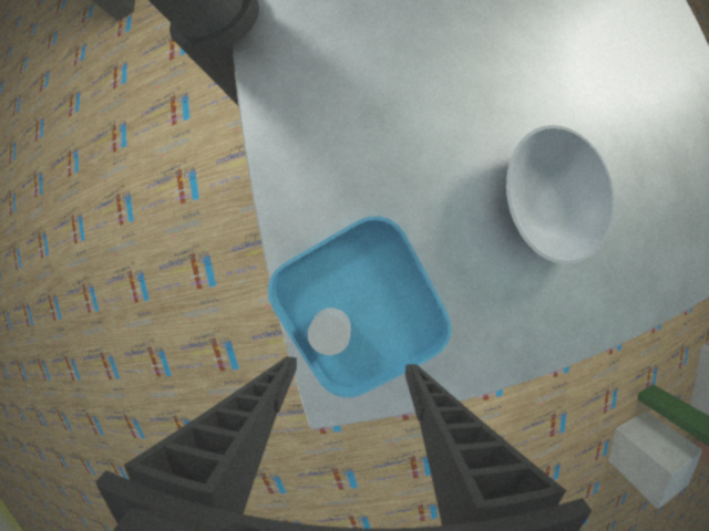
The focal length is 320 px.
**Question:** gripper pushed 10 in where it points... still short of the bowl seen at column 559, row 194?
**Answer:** Nope

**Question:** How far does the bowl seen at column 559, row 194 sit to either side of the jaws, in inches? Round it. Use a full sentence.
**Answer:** The left/right displacement of the bowl seen at column 559, row 194 relative to the tool tip is 7 in to the right.

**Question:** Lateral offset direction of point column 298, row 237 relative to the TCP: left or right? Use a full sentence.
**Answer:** Point column 298, row 237 lies to the gripper's left.

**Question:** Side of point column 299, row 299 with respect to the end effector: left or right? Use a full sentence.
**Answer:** Aligning the TCP with point column 299, row 299 requires a shift to the left.

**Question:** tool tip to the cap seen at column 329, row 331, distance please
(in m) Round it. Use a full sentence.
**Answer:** The Euclidean distance from the gripper fingertips to the cap seen at column 329, row 331 is 0.09 m.

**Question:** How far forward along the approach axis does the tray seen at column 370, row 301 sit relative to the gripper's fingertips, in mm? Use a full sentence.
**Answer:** Ignoring sideways offset, the tray seen at column 370, row 301 is ahead of the fingertips along the approach axis by 108 mm.

